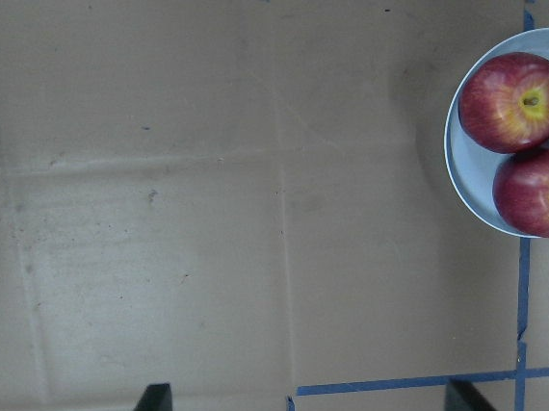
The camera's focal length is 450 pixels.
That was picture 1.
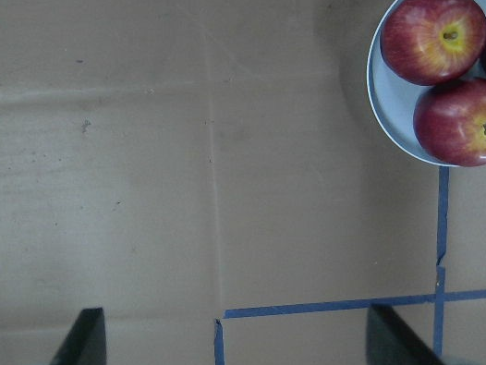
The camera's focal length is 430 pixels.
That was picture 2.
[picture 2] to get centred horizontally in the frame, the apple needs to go left.
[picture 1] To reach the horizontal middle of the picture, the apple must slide left.
